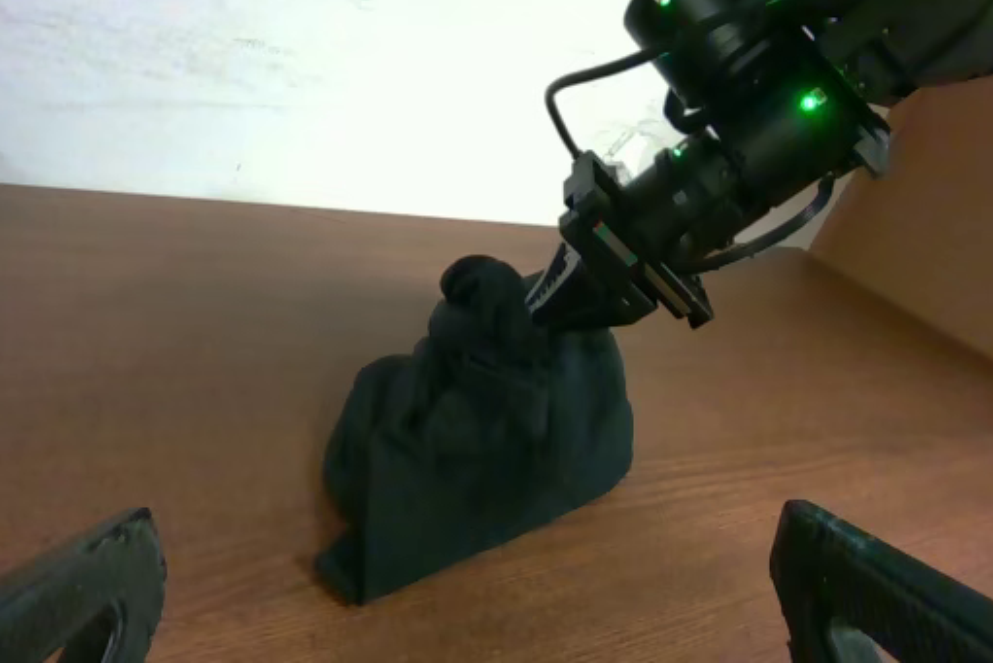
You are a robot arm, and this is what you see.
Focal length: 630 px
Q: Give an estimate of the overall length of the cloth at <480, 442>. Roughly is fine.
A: approximately 0.19 metres
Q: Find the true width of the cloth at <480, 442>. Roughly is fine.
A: approximately 0.14 metres
